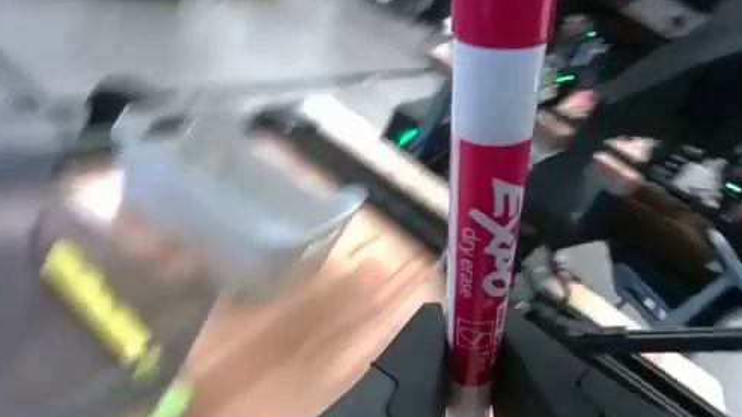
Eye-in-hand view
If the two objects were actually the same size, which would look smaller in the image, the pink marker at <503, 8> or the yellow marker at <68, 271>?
The yellow marker
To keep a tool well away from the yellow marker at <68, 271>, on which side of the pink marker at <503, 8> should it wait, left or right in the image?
Right
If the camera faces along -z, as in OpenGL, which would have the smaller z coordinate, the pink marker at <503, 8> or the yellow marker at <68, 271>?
The yellow marker
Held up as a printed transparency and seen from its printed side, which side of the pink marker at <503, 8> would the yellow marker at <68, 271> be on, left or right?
Left
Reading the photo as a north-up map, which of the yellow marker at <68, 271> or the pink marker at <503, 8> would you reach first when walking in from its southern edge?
The yellow marker
